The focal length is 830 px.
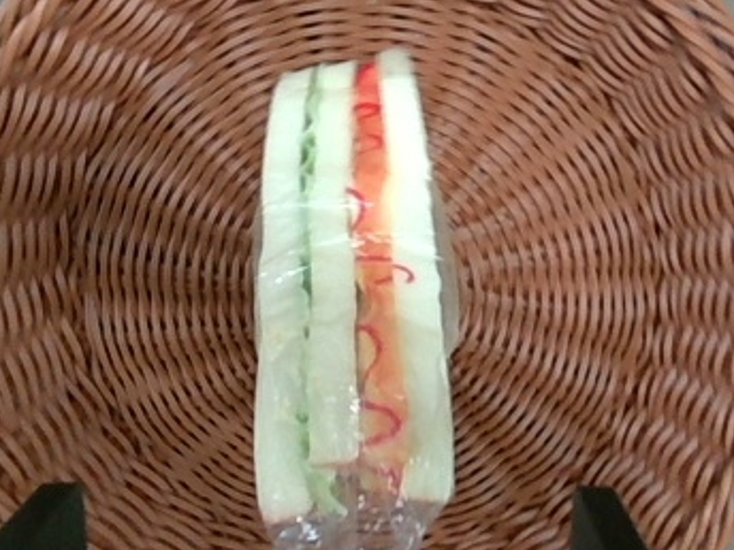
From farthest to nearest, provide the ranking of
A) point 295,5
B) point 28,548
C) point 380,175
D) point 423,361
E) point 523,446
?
point 523,446, point 295,5, point 380,175, point 423,361, point 28,548

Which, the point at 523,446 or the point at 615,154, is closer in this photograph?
the point at 615,154

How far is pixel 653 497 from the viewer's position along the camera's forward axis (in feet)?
0.966

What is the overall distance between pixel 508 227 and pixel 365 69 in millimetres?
77

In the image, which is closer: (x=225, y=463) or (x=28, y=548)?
(x=28, y=548)

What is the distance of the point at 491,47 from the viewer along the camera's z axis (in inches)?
11.51

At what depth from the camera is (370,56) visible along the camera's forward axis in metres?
0.294

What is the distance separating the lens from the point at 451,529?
325 mm

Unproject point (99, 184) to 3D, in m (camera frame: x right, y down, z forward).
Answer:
(-0.097, -0.033, 0.304)

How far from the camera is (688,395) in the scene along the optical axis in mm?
295

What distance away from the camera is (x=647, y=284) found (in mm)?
307

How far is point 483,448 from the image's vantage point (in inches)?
12.52

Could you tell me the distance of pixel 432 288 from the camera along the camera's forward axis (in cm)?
22.6

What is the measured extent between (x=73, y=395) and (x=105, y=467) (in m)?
0.029

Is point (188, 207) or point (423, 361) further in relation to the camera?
point (188, 207)

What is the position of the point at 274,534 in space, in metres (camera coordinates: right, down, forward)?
(-0.021, 0.060, 0.197)

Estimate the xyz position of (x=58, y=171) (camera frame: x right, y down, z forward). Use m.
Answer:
(-0.109, -0.037, 0.295)

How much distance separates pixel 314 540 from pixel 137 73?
0.589 ft

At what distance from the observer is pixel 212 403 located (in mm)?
318

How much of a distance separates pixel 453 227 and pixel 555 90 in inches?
2.44

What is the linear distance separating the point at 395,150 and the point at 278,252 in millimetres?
48

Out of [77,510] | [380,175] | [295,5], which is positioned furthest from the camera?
[295,5]

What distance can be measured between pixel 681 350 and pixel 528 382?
0.057m
